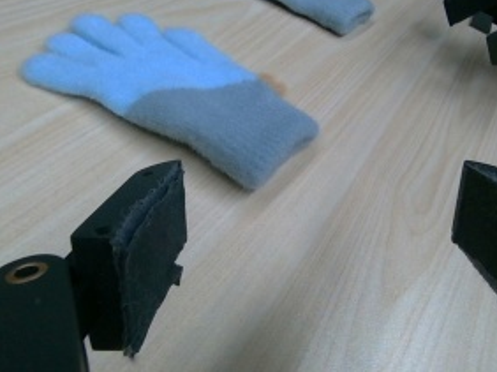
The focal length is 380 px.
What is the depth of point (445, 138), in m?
0.232
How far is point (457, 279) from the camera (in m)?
0.166
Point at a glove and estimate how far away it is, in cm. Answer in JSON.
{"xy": [154, 73], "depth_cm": 18.1}
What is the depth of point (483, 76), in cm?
30.3
